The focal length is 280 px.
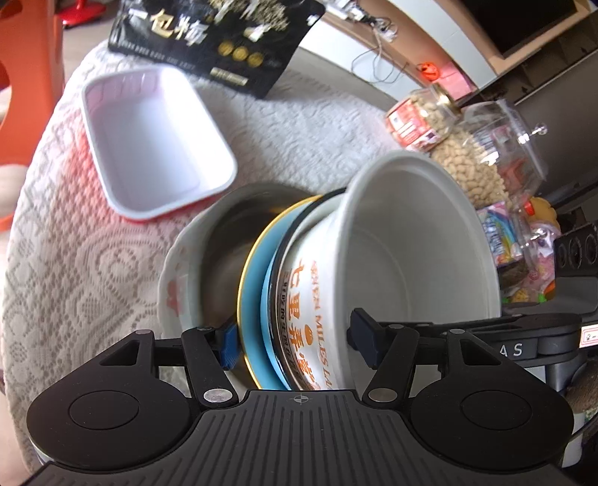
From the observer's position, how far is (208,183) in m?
0.257

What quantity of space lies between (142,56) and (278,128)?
21.2 cm

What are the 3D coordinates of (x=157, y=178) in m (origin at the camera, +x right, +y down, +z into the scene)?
(-0.132, -0.063, 0.231)

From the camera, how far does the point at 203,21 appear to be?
0.743 ft

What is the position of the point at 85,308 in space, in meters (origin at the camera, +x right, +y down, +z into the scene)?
(-0.159, 0.046, 0.160)

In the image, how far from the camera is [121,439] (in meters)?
0.039

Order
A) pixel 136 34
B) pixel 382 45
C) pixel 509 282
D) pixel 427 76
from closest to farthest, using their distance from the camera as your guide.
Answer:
pixel 136 34 < pixel 509 282 < pixel 382 45 < pixel 427 76

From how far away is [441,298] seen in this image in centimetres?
17.0

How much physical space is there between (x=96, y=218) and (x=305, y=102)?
0.344 m

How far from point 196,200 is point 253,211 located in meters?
0.051

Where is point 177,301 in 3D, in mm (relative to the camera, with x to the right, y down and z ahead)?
(-82, 37, 173)

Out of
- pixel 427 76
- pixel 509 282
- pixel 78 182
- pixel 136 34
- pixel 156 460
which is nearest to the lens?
pixel 156 460

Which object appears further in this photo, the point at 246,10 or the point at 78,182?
the point at 246,10

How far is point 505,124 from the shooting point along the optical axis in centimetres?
43.2

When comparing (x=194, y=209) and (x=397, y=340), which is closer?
(x=397, y=340)

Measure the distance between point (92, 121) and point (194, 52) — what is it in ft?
0.481

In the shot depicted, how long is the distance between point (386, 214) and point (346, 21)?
1.791 metres

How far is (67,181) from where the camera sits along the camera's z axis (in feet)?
0.576

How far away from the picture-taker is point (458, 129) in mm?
498

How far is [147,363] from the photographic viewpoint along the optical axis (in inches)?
2.72

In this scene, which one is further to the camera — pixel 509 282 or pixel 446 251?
pixel 509 282

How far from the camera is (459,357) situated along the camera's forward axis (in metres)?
0.070

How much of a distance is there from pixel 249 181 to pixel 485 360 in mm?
266
